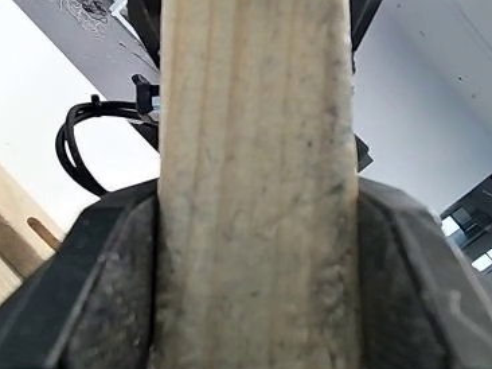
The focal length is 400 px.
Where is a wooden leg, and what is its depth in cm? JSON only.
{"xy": [257, 342], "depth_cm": 7.4}
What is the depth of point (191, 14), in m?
0.085
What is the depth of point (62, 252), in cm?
6.4
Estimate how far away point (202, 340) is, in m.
0.075
